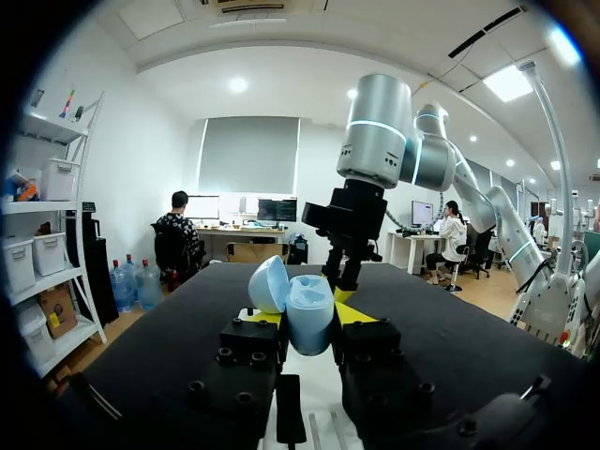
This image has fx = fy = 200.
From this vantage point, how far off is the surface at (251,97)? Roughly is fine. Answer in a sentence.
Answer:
The distance from the camera to the surface at (251,97) is 212 cm.
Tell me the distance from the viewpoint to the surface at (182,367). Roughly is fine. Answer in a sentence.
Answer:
From the viewpoint of this photo, the surface at (182,367) is 15 cm away.
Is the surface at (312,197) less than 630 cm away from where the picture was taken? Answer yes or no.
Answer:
Yes.
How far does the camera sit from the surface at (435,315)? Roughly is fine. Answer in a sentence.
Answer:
The depth of the surface at (435,315) is 30 cm.
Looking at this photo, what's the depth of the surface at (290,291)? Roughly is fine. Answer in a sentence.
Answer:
Along the camera's viewing axis, the surface at (290,291) is 11 cm out.
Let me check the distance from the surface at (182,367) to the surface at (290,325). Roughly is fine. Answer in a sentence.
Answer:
The distance separating the surface at (182,367) and the surface at (290,325) is roughly 19 cm.
